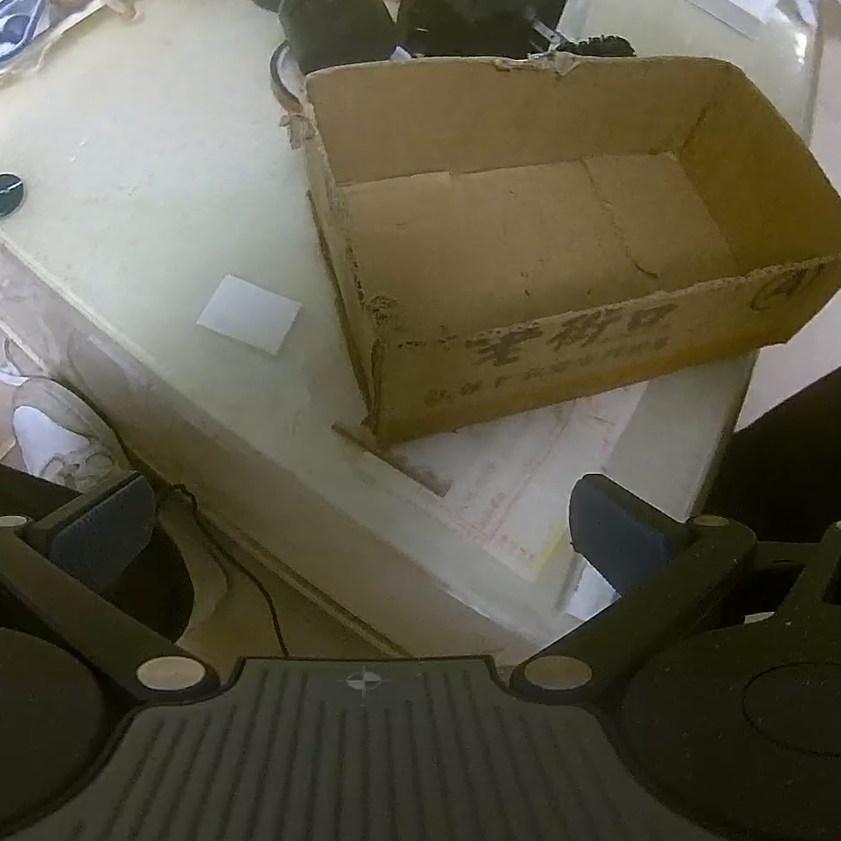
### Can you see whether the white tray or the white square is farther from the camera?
the white tray

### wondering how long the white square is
roughly 3.9 centimeters

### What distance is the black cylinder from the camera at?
roughly 31.5 centimeters

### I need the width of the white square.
roughly 2.7 centimeters

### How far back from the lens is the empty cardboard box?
roughly 30.9 centimeters

